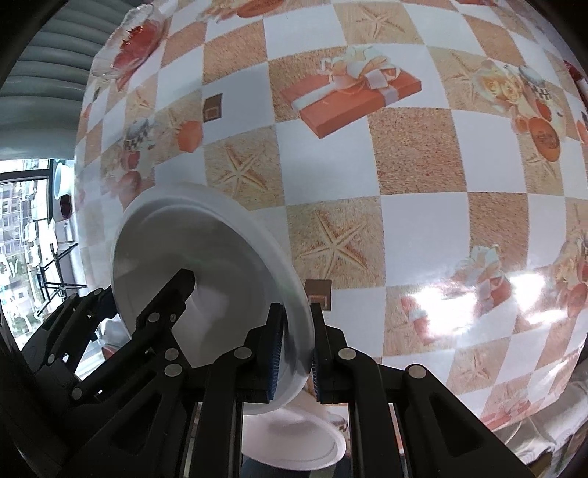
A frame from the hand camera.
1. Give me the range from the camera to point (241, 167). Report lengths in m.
0.158 m
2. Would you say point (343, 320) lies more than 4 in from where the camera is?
Yes
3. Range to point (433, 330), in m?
0.143 m
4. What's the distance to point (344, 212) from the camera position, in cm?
14.6 cm
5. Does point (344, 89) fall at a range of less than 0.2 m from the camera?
Yes
